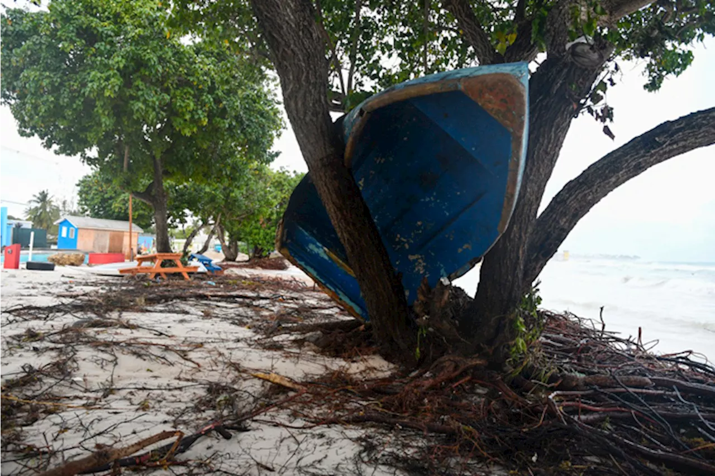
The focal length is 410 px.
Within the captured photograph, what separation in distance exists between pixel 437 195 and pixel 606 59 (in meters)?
1.54

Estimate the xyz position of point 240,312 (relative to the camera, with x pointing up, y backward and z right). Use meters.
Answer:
(-0.98, -5.36, -1.53)

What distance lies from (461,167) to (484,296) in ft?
3.66

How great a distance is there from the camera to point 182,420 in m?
2.03

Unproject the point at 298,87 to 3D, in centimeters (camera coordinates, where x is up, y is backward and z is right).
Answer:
(97, -265, -38)

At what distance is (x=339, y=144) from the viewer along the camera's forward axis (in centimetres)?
284

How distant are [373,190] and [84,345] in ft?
8.71

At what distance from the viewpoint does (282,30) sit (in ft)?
8.36

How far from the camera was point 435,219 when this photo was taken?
369 centimetres

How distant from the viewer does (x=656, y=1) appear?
304 cm

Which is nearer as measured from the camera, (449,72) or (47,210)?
(449,72)

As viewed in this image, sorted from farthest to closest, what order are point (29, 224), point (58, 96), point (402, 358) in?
point (29, 224), point (58, 96), point (402, 358)

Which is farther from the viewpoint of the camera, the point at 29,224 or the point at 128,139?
the point at 29,224

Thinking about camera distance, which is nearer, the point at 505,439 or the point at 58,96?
the point at 505,439

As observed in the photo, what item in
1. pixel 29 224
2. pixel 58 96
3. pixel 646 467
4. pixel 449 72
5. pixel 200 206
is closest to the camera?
pixel 646 467

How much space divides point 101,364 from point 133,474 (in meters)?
1.51

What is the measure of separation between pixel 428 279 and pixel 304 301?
3408 millimetres

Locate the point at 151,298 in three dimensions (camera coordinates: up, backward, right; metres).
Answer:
(-0.85, -5.81, -2.92)

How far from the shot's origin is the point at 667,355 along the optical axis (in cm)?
323

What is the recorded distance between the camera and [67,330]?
11.6 ft

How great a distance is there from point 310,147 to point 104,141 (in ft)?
33.6

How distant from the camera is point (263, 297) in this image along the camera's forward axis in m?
6.45

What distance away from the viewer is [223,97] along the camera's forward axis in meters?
10.2
